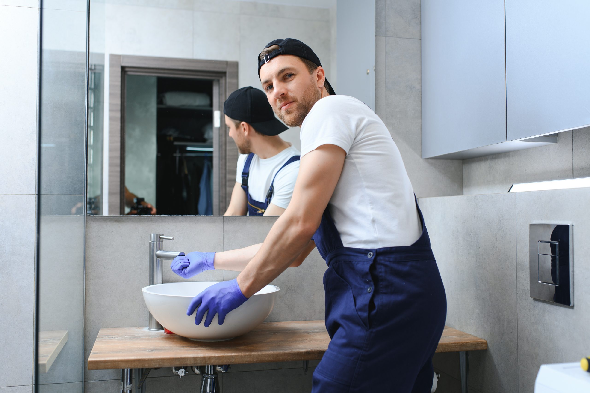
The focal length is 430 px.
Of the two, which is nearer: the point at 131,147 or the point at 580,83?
the point at 580,83

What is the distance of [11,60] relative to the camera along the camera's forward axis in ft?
4.90

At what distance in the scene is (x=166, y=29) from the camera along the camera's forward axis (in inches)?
62.8

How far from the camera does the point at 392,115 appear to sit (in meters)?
1.79

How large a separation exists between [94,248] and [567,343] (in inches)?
58.0

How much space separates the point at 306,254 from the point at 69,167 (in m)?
0.75

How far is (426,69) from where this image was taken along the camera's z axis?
178 cm

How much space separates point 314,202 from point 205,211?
677mm

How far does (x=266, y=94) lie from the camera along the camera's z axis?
1540 millimetres

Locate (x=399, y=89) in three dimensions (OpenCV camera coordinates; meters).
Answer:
(0.43, -0.44, 1.80)

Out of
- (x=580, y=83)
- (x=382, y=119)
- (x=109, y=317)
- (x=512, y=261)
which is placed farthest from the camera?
(x=382, y=119)

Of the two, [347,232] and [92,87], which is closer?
[347,232]

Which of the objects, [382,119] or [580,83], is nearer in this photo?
[580,83]

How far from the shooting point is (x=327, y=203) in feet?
3.48

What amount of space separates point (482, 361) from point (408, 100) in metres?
1.03

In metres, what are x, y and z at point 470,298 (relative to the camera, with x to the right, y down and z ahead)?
(0.60, 0.35, 1.48)

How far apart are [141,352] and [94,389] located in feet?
1.62

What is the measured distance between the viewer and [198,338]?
1.31m

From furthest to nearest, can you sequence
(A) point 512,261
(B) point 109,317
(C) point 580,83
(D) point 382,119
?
(D) point 382,119, (B) point 109,317, (A) point 512,261, (C) point 580,83

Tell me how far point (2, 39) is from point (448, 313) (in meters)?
1.85

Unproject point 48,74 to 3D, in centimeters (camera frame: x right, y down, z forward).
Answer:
(-50, -25, 88)

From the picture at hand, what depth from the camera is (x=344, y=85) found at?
1738 millimetres

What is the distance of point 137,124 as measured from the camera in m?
1.56
